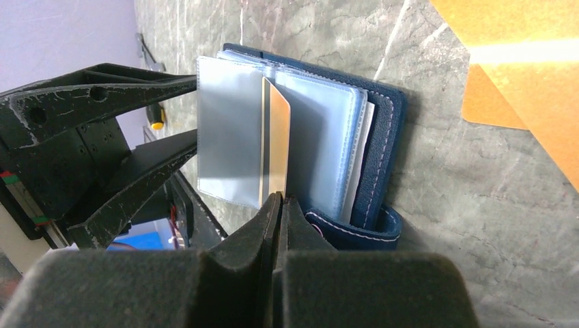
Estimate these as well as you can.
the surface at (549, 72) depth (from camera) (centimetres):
6.6
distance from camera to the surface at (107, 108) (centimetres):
15.9
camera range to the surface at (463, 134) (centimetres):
8.6
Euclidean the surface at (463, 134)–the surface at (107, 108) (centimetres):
16.9
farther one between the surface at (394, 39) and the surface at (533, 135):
surface at (394, 39)
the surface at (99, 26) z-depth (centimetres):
56.9
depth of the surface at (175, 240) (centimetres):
48.6
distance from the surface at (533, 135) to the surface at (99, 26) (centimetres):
71.1
